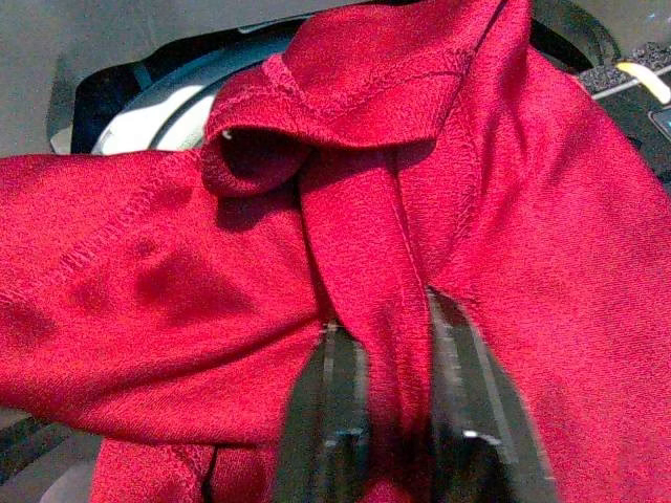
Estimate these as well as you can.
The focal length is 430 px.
<question>I'd like the distance from the camera to the point at (416, 21). A rough figure will do. Write numbers in words.</question>
<answer>one hundred seventeen millimetres</answer>
<question>Between the point at (165, 294) and the point at (159, 175), what's the distance? A rough figure will do. Write numbers in words.</question>
<answer>thirty-two millimetres</answer>
<question>Judge whether the point at (27, 301) lies more than 200 millimetres away from the camera. Write 1 for yes and 0 for no.</question>
<answer>0</answer>
<question>Report the depth value at the point at (165, 294). A rough figure will do. Write numbers in words.</question>
<answer>one hundred millimetres</answer>
<question>Looking at this photo, what's the depth of the point at (501, 33)? A rough figure will do. Write numbers in words.</question>
<answer>one hundred fifteen millimetres</answer>
<question>Estimate the camera's range to the point at (159, 175). A rough figure will do. Write numbers in words.</question>
<answer>one hundred ten millimetres</answer>
<question>I'd like the distance from the camera to the point at (585, 350). A rough figure will do. Write numbers in words.</question>
<answer>one hundred millimetres</answer>
<question>Straight-line distance, the point at (585, 350) to the point at (27, 301)? A rough figure will do. Write numbers in words.</question>
<answer>one hundred twenty-eight millimetres</answer>
